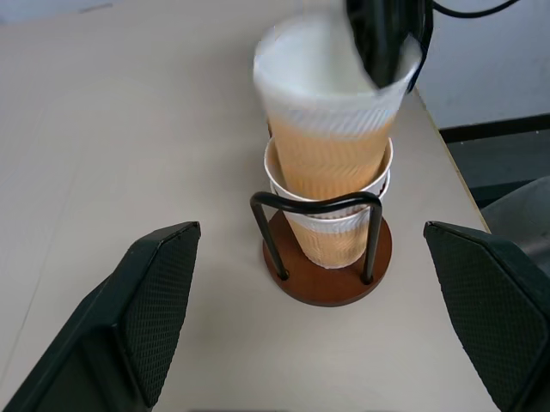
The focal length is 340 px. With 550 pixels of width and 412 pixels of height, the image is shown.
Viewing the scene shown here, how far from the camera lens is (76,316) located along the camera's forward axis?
0.060 m

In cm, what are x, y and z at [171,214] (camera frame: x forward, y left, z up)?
(32.3, 9.9, -0.7)

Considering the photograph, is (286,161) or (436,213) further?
(436,213)

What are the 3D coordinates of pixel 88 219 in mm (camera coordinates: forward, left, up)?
(337, 186, -12)

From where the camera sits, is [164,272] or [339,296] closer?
[164,272]

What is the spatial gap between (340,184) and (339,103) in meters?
0.052

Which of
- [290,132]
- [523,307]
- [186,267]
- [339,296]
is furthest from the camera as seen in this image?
[339,296]

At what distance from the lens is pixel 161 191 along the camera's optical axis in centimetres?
34.1

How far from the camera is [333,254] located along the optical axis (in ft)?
0.759

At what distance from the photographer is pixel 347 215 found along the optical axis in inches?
7.18

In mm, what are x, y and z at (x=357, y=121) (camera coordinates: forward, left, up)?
(133, -33, 34)

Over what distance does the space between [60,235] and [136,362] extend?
0.326m

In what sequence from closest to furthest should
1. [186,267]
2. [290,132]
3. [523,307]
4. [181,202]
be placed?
[523,307], [186,267], [290,132], [181,202]

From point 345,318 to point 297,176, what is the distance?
0.423 feet

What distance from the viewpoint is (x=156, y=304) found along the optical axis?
0.071 m

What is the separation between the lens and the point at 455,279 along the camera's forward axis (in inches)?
3.38

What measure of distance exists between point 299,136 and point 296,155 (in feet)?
0.050

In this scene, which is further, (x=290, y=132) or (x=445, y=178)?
(x=445, y=178)

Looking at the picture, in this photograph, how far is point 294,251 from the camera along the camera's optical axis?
274mm

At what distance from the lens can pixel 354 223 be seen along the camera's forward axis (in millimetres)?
192

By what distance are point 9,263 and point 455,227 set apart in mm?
386

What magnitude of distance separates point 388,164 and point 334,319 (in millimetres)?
129

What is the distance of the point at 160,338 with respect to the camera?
2.85 inches
